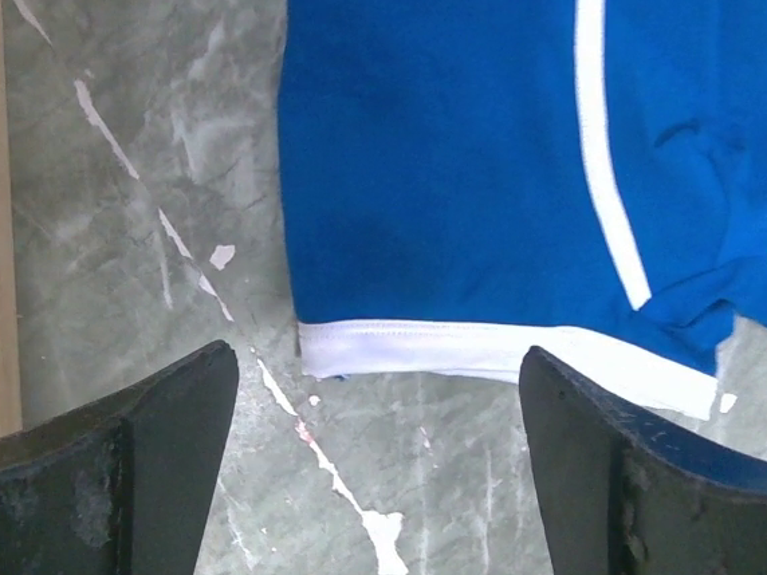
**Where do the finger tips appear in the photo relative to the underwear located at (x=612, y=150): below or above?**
Below

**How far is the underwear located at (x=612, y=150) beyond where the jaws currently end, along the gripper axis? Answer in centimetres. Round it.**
9 cm

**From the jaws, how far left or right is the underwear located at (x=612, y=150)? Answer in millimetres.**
Right by 83 mm

